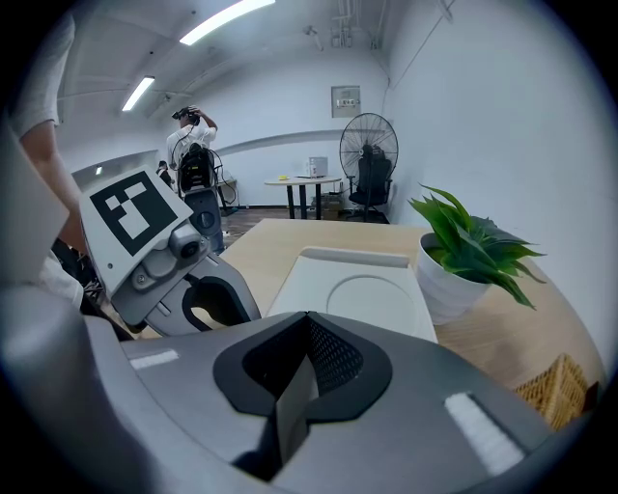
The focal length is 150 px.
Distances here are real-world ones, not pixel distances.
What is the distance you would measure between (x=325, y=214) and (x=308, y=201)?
1.796ft

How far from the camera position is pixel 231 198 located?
3.265m

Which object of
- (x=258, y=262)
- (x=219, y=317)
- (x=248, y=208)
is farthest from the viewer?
(x=248, y=208)

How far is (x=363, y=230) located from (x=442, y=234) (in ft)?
0.995

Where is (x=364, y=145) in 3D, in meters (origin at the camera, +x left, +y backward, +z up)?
(-0.593, -1.355, 1.058)

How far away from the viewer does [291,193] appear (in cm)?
202.3

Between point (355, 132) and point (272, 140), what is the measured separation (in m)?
1.712

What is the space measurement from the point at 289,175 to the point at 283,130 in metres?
0.827

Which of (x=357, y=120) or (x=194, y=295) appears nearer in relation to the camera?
(x=194, y=295)

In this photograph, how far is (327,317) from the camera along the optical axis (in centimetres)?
9.6

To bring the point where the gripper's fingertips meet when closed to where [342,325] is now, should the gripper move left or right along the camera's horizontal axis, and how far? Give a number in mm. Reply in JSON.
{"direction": "right", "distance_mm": 27}

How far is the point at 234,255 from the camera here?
0.333 meters

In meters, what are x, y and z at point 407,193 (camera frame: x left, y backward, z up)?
(-1.106, -1.436, 0.561)

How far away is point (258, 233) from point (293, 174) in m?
2.542

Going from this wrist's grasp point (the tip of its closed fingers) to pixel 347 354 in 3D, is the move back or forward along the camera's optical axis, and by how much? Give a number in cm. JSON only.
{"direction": "back", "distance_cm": 4.5}

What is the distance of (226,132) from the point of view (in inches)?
94.66

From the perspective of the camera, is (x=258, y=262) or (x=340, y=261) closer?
(x=340, y=261)

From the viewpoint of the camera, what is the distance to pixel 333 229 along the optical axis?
427 millimetres

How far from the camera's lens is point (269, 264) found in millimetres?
296

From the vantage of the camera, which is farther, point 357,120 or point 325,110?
point 325,110

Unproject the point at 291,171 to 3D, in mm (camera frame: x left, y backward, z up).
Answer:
(356, -2604, 1362)

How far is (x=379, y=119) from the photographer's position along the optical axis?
116.5cm

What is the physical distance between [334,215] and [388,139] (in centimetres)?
140.4

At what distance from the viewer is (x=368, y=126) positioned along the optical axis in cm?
123.9

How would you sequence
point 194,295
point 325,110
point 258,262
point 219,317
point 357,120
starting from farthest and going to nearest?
point 325,110
point 357,120
point 258,262
point 219,317
point 194,295

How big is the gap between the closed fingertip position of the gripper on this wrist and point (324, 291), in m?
0.038

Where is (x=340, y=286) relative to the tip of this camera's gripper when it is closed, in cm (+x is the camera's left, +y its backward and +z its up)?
(-3.8, -3.6, 0.9)
